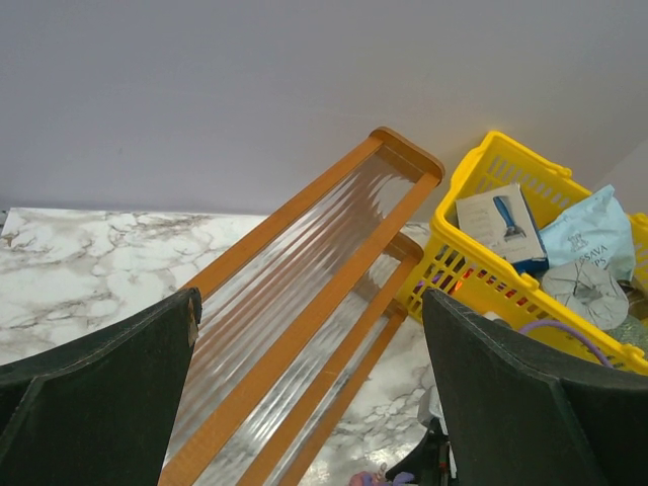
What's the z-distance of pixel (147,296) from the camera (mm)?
606
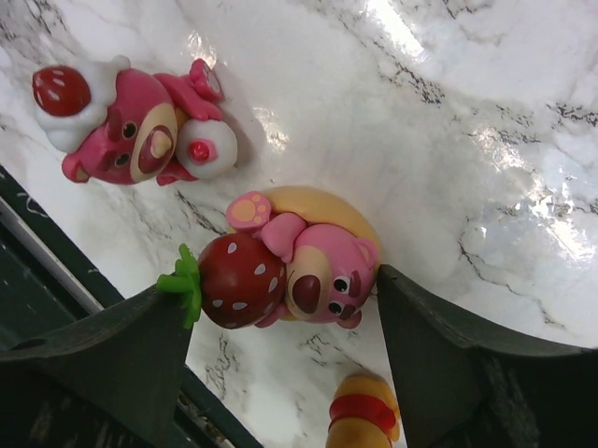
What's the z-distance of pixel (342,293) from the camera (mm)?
123
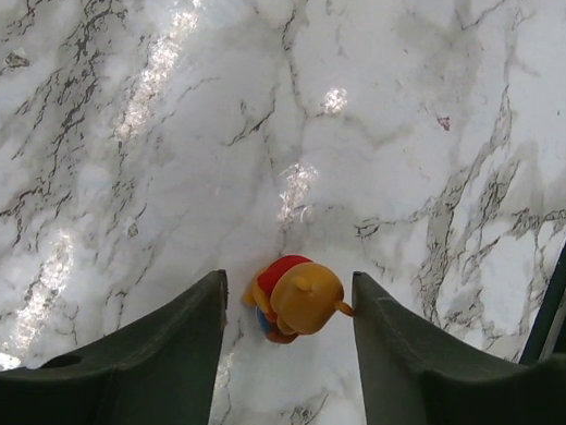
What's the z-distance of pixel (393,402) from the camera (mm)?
76
